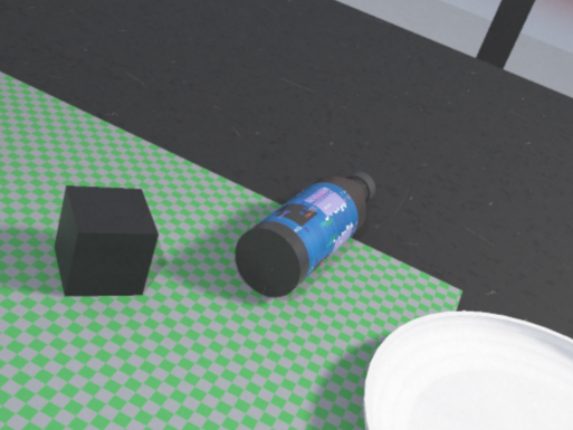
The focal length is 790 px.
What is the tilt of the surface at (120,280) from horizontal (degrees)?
90°
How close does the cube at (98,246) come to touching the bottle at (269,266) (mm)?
73mm
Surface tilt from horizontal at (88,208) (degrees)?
0°
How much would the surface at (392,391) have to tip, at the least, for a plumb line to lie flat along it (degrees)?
67°
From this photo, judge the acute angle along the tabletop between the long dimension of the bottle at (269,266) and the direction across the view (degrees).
61°
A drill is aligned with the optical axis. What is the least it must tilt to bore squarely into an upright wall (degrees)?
31°
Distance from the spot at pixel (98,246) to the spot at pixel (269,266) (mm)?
133mm
